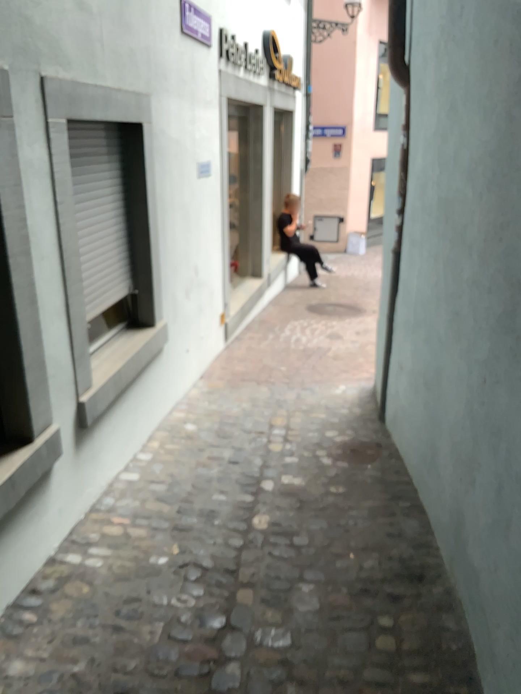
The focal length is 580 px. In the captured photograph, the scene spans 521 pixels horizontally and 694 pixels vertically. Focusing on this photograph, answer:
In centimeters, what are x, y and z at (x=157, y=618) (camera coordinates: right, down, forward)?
(-37, 101, 210)

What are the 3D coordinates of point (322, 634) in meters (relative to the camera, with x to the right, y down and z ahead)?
(0.22, 1.03, 2.04)

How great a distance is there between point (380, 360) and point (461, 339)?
1561mm

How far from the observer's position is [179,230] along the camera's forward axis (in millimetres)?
4047

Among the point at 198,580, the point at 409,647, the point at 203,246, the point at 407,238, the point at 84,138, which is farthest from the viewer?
the point at 203,246

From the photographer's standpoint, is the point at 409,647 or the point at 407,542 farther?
the point at 407,542

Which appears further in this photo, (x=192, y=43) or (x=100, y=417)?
(x=192, y=43)

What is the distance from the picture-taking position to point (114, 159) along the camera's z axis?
311 cm

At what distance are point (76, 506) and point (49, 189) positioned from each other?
1.40 metres

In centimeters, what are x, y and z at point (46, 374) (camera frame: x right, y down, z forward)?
(-84, 14, 229)

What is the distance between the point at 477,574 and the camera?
6.04 ft

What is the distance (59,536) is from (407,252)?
7.19ft

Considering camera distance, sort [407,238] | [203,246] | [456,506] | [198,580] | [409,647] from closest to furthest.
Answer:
[409,647], [456,506], [198,580], [407,238], [203,246]

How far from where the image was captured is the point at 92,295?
2.89 metres

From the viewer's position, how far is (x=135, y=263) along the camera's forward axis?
3.42 m

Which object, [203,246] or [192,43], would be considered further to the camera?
[203,246]

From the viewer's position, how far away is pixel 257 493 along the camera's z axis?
2963 millimetres

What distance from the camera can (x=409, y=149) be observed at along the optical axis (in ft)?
9.77

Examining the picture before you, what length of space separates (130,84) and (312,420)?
2.29 meters

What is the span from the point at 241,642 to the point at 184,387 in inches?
97.2

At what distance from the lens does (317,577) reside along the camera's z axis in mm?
2328

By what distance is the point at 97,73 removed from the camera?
2.62 m

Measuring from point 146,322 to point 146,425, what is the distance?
63 centimetres
